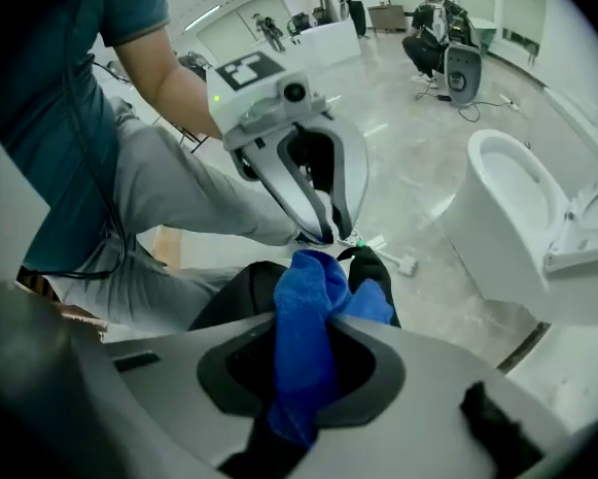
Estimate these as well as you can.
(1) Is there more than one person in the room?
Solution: Yes, there is.
(2) How far is the blue cloth at (307, 322) from me, looking through this camera in cm?
Solution: 8.3 centimetres
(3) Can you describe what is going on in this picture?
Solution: A gripper holds a piece of blue cloth in a bright room with a shiny floor. A person in a teal shirt and grey trousers is on the left beside another gripper-like device, and a white toilet stands on the right. Other people and some equipment can be seen in the background.
(4) Give me the range from the camera to the point at (316, 129). Report lengths in cm.
Solution: 11.5 centimetres
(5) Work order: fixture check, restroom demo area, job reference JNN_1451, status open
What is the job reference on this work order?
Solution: The job reference is JNN_1451.
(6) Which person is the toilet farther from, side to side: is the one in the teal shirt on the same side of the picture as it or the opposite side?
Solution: The opposite side
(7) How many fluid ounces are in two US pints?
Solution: 32 fluid ounces
(8) What depth does the camera see the point at (312, 304) at in cm?
Solution: 8.8 centimetres
